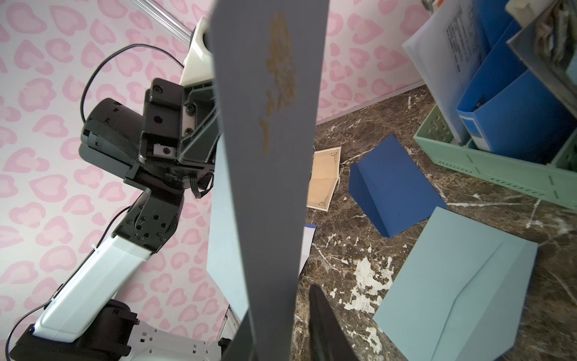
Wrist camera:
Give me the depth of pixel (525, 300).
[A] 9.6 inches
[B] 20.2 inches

A

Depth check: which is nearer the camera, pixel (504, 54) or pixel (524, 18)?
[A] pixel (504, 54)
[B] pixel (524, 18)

B

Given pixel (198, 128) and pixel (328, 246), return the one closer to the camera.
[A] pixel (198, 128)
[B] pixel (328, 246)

A

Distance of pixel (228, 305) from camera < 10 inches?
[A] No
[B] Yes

A

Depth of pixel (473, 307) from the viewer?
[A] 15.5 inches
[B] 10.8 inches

B

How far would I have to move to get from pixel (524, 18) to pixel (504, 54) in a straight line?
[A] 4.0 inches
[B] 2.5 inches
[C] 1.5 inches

A

